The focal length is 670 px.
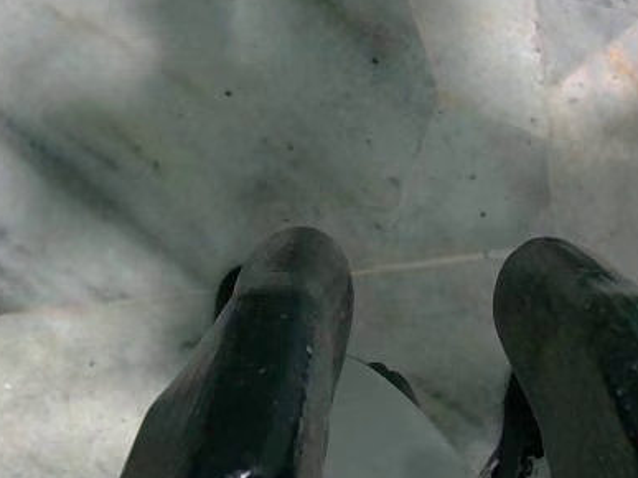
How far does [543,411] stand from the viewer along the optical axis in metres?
0.09

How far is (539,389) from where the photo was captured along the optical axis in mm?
86

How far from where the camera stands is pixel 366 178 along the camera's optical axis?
64.3 centimetres

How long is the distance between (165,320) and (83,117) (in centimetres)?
19.9

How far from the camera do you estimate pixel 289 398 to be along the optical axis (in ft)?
0.21

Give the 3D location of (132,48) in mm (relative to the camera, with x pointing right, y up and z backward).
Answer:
(-170, 175, -625)

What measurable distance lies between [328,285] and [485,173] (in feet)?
1.96

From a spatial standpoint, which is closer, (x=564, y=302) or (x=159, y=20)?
(x=564, y=302)

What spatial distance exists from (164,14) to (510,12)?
342mm

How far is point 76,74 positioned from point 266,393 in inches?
24.41

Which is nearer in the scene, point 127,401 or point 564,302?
point 564,302

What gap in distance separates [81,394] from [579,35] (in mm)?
598

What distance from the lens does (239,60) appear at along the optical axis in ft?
2.08

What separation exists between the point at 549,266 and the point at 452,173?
57.9 cm

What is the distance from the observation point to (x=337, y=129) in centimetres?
64.0

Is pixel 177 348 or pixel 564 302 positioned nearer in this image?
pixel 564 302

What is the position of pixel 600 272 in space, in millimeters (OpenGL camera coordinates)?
(35, -4, -80)

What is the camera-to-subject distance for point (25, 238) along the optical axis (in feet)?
2.02

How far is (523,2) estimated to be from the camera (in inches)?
26.10

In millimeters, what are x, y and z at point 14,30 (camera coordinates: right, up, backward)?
(-273, 188, -617)

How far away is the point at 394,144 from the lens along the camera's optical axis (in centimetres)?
64.7
